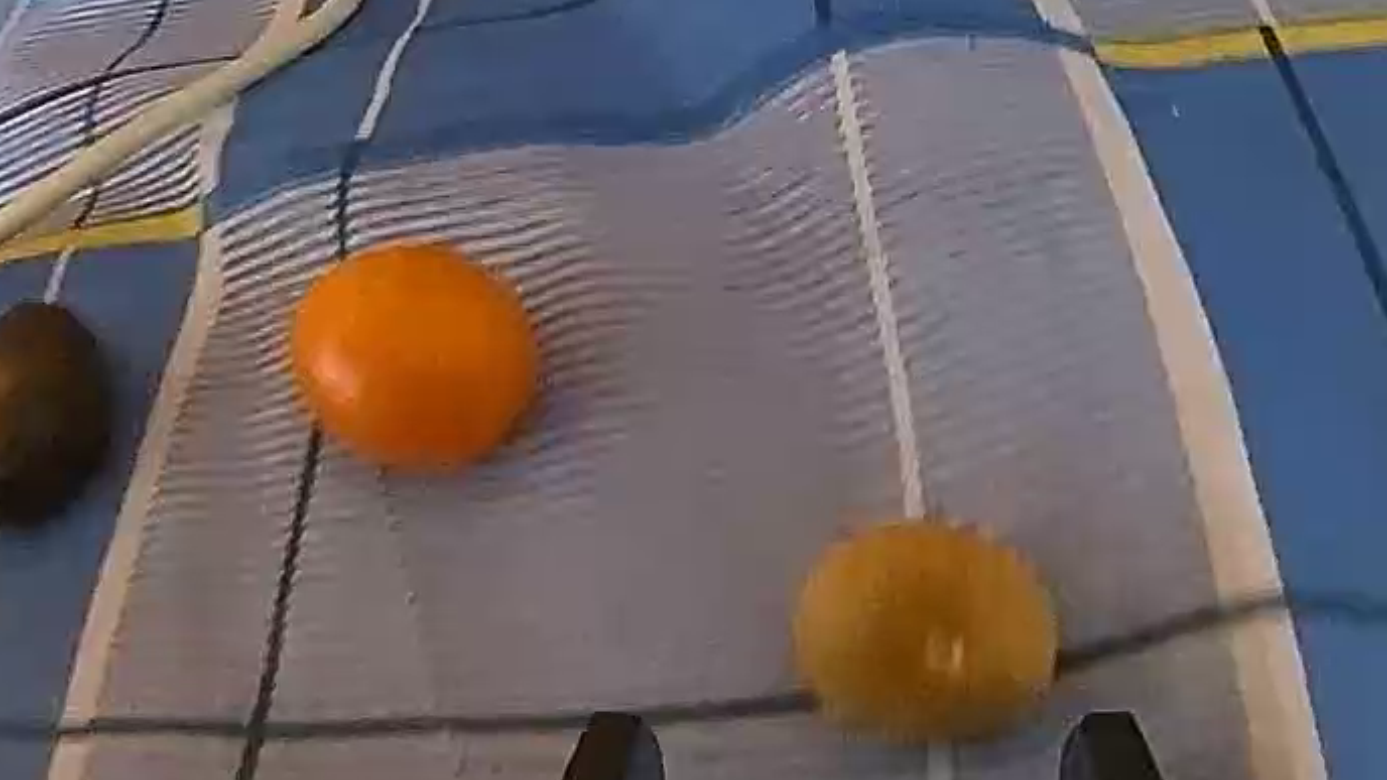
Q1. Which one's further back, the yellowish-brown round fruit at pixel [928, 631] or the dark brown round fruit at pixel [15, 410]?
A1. The dark brown round fruit

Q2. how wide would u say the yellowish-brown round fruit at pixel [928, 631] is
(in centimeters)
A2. 2.9 cm

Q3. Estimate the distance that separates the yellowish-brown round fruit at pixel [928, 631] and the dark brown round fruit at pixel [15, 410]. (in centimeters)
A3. 16.1 cm

